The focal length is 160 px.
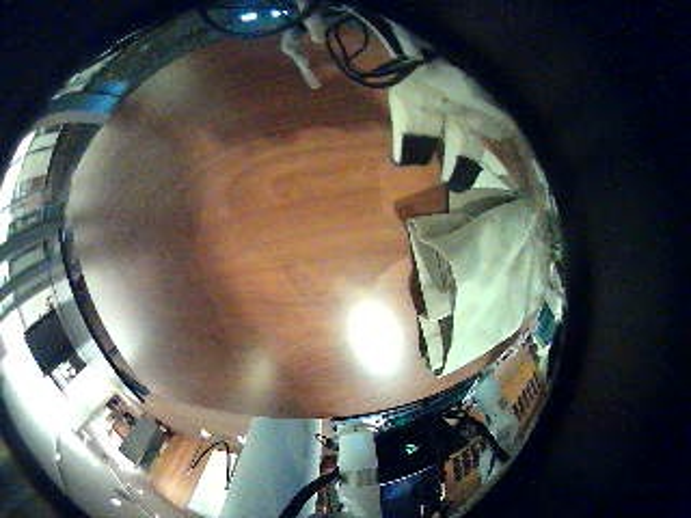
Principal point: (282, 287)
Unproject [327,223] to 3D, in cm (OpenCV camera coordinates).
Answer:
(3.5, -4.8, 11.4)

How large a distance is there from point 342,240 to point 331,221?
0.02 metres

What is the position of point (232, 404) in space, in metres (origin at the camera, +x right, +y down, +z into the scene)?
(-0.085, 0.205, 0.235)

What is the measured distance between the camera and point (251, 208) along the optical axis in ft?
0.39

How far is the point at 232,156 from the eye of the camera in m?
0.10

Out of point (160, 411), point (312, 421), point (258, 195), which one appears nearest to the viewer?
point (258, 195)

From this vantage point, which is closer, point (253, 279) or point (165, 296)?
point (253, 279)

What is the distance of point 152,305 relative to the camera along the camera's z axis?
17.7 cm

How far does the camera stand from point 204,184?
0.378 feet

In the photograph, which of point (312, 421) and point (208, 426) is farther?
point (208, 426)

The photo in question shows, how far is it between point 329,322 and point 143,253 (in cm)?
21.8

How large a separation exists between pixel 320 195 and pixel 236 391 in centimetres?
26.9

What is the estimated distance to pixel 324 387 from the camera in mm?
182

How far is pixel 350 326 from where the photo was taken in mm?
144

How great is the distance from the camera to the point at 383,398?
180mm

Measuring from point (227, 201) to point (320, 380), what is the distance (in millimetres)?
215

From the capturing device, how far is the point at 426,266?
3.83 inches

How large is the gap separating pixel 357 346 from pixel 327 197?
14.2 centimetres

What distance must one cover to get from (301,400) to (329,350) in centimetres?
10.5

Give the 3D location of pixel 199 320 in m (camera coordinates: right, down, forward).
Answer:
(-0.092, 0.038, 0.170)

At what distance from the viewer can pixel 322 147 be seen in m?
0.09

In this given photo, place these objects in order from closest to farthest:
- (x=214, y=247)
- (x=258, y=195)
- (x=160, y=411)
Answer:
(x=258, y=195) < (x=214, y=247) < (x=160, y=411)
